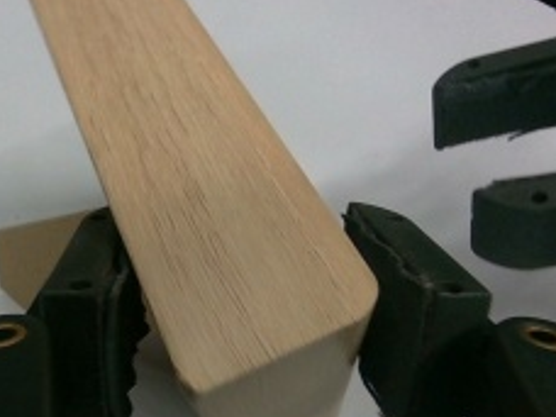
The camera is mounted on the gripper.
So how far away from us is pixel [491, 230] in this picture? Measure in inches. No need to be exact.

5 in

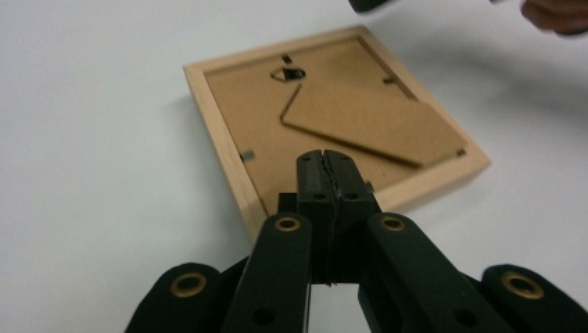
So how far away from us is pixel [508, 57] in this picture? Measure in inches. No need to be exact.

9 in

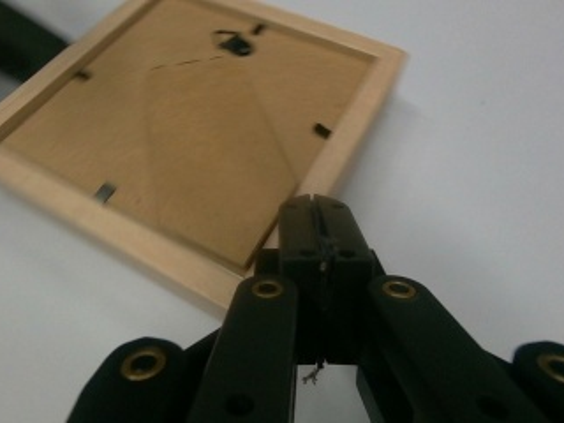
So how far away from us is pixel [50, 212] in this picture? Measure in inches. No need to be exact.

5 in

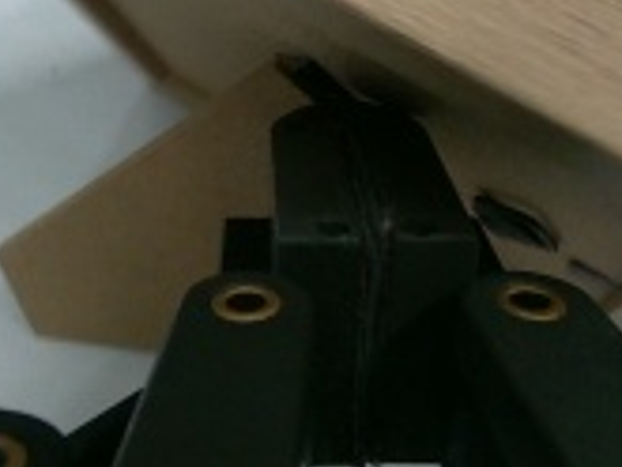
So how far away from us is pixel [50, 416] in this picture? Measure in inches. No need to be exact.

6 in

